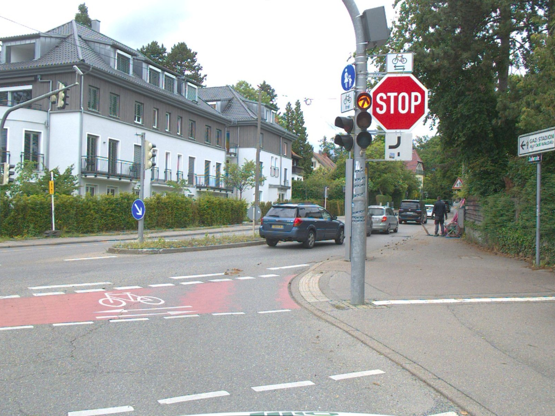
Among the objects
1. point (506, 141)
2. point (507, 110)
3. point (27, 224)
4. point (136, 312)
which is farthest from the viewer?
point (27, 224)

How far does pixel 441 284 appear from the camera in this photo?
36.4 feet

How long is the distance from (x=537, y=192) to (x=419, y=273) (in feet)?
13.9

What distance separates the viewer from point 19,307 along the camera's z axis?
319 inches

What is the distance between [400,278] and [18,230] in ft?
66.5

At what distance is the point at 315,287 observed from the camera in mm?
10673

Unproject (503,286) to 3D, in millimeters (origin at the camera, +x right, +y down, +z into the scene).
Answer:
(4295, 1433, 10763)

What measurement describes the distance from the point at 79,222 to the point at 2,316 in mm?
21736

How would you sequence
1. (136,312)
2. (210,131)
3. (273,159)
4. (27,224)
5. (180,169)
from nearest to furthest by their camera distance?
(136,312)
(27,224)
(180,169)
(210,131)
(273,159)

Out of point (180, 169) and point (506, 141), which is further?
point (180, 169)

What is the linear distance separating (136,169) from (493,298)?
34.3m

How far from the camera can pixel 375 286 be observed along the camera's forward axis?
10843 millimetres

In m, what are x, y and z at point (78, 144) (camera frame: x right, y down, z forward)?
(-12.43, -3.80, 34.77)

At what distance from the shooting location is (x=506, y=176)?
18511mm

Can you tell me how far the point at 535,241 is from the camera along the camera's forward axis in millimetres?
14976

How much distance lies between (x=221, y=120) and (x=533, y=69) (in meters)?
38.6

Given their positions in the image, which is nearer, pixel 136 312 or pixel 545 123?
pixel 136 312

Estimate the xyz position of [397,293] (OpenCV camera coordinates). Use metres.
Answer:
(2.01, 1.37, 9.42)

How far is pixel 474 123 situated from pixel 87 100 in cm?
2550

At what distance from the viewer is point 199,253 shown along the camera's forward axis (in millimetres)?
17134

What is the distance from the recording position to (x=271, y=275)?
12.4 metres

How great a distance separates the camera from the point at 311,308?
28.4 ft

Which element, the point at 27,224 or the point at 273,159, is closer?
the point at 27,224
